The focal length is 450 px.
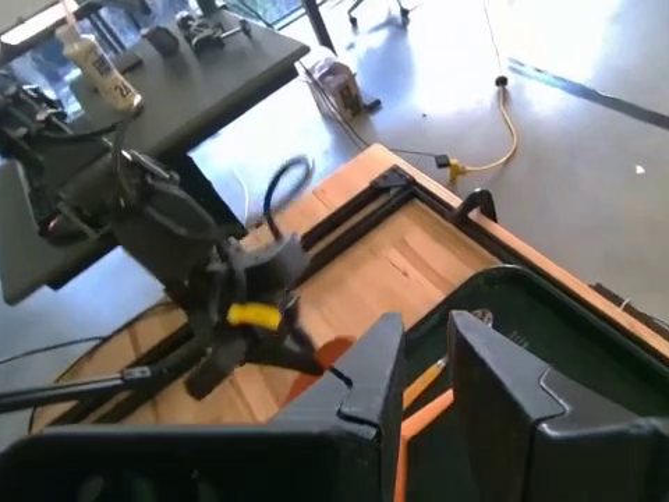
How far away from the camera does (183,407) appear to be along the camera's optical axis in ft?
2.29

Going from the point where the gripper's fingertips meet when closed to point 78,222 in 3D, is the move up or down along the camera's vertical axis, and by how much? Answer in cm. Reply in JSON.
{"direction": "up", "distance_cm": 4.2}

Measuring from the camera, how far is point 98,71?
101.1 cm

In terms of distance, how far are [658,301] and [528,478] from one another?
1.62 meters

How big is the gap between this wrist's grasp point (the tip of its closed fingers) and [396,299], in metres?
0.57

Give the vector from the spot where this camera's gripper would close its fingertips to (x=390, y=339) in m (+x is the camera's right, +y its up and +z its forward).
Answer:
(-0.013, 0.002, -0.022)

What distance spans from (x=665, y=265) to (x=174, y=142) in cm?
151.1

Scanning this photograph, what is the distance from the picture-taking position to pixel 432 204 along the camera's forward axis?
0.75 metres

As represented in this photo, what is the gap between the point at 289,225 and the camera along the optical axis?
85.1 cm

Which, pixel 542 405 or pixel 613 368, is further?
pixel 613 368

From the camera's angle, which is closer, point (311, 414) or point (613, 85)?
point (311, 414)

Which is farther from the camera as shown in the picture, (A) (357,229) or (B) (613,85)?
(B) (613,85)

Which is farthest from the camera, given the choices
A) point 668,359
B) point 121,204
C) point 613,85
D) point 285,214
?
point 613,85

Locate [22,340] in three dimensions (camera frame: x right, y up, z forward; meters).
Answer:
(-1.410, -0.410, 2.223)

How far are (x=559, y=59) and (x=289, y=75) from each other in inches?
74.92

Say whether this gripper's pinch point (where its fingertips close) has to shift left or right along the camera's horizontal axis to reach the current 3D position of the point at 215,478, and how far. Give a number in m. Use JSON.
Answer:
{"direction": "left", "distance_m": 0.033}

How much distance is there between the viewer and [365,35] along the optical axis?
3.17m

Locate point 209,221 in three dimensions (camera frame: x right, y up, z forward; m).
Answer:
(-0.095, 0.023, 0.362)

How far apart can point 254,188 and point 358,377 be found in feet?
7.68

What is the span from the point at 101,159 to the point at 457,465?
0.48 metres

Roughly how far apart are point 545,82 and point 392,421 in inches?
99.07

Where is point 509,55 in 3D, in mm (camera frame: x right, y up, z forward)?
(982, 1102, 2427)

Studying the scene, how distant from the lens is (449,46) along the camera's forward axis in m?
2.69

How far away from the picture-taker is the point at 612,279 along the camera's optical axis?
1.43 metres

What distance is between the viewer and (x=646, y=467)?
36 mm

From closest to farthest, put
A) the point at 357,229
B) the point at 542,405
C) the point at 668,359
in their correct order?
1. the point at 542,405
2. the point at 668,359
3. the point at 357,229

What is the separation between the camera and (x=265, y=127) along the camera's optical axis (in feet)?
8.86
